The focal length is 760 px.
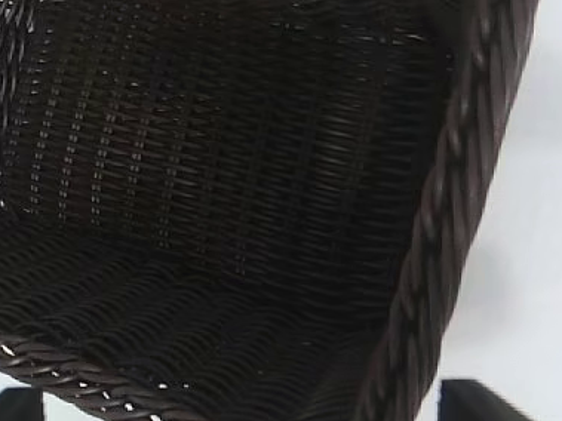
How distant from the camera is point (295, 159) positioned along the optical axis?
1.088ft

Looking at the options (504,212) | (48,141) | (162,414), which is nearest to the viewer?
(162,414)

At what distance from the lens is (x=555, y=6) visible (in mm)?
298

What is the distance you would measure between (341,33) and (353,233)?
0.285 ft

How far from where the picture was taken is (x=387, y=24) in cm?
32.3

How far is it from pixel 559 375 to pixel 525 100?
10.2cm

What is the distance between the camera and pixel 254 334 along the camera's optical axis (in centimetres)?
29.5

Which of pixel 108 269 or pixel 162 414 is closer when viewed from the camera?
pixel 162 414

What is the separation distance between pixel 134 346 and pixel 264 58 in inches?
5.83

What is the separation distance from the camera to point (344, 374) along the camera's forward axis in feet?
0.859

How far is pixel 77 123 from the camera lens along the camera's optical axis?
37.7 centimetres

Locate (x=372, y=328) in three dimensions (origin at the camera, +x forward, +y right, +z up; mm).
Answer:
(307, 37, -47)

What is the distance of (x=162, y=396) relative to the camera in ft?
0.756

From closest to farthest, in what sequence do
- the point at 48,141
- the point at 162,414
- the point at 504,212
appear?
the point at 162,414 < the point at 504,212 < the point at 48,141

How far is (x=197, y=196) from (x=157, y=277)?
41 mm

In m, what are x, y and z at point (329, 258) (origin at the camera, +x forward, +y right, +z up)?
(0.319, 0.020, -0.020)

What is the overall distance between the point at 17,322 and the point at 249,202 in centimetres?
11.2

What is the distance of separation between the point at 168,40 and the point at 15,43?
0.290ft

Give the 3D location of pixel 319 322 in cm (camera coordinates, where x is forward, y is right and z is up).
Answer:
(31.5, 1.6, -4.6)

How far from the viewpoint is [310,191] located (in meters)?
0.327

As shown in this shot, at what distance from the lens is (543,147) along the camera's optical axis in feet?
0.958

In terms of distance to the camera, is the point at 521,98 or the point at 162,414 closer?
the point at 162,414
